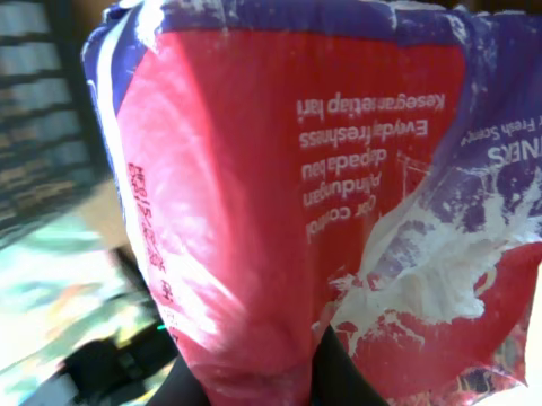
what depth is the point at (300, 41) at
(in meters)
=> 0.065
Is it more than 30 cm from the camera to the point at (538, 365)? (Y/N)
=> N.
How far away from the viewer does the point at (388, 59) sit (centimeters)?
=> 7.7
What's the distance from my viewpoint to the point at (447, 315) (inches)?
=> 4.8
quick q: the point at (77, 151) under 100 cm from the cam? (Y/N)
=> Y.
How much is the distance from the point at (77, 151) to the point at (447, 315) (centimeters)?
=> 42.9
